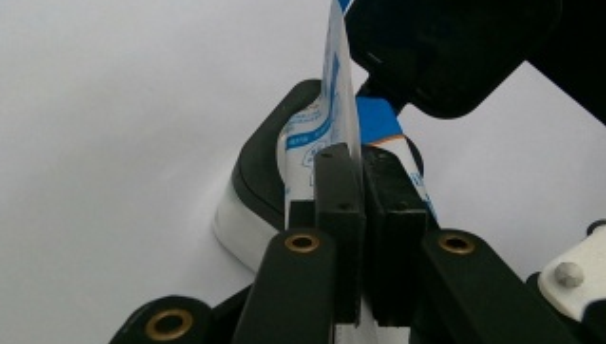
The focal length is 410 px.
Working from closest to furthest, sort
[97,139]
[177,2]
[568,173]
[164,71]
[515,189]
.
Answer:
1. [97,139]
2. [164,71]
3. [177,2]
4. [515,189]
5. [568,173]

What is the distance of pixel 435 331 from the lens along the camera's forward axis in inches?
2.81

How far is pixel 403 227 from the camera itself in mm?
78

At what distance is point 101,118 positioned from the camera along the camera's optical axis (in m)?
0.240

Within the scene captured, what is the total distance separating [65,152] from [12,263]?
0.062 meters

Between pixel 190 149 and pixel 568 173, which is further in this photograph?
pixel 568 173

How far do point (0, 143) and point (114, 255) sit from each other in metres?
0.085

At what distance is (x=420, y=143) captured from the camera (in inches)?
12.36

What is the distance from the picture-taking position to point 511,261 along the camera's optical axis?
293mm

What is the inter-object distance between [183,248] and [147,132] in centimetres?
7.4

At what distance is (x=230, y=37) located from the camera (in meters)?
0.301

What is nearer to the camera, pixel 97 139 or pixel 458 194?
pixel 97 139

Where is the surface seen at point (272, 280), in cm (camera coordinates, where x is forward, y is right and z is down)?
(6.5, -0.5, 1.7)

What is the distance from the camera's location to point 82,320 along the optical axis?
0.628 feet

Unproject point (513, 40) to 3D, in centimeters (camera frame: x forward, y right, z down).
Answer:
(16.4, 8.5, -5.3)

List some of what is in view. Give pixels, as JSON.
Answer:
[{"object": "bag", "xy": [339, 107]}]

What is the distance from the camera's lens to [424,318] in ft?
0.244

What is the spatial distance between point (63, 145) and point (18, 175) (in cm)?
2.7
